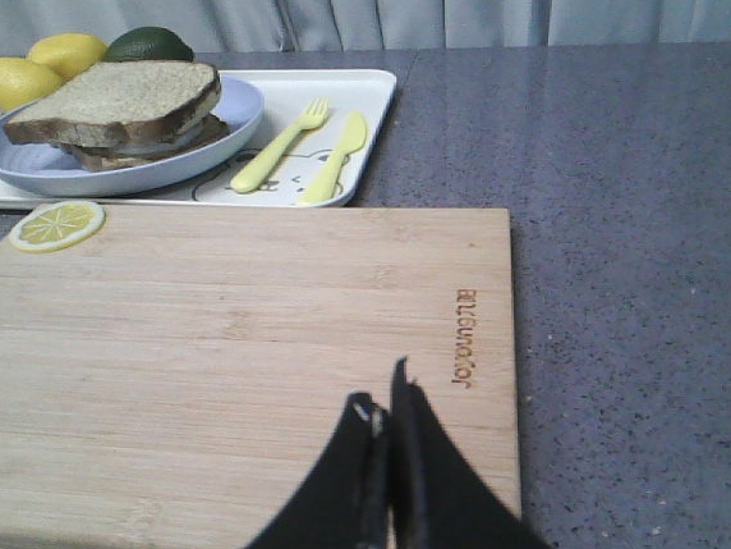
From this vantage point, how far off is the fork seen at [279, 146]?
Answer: I'd say 20.1 in.
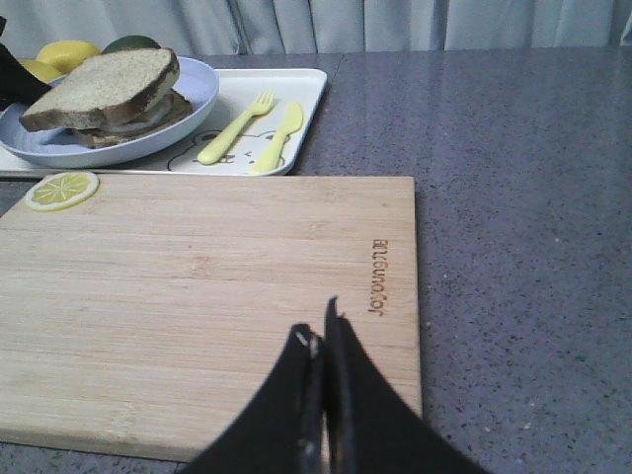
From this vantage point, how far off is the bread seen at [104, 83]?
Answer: I'd say 19.4 in.
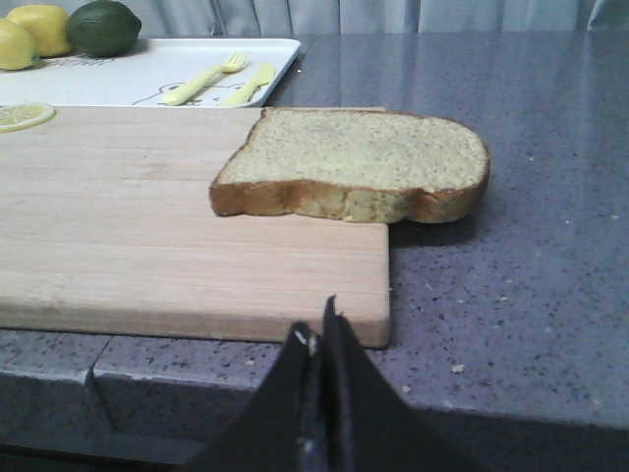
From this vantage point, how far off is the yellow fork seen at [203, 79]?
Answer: I'd say 19.3 in.
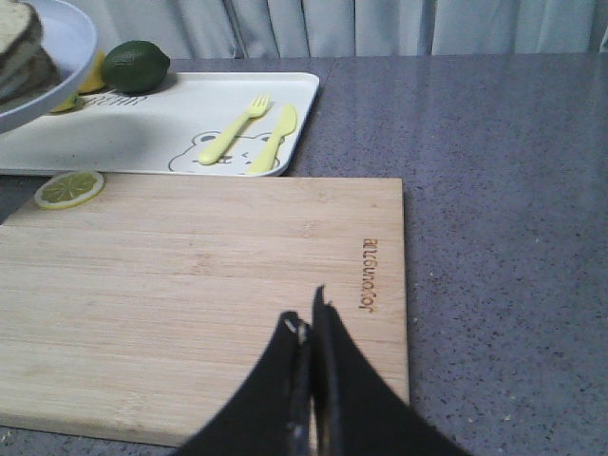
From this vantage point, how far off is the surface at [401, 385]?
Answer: I'd say 9.7 in.
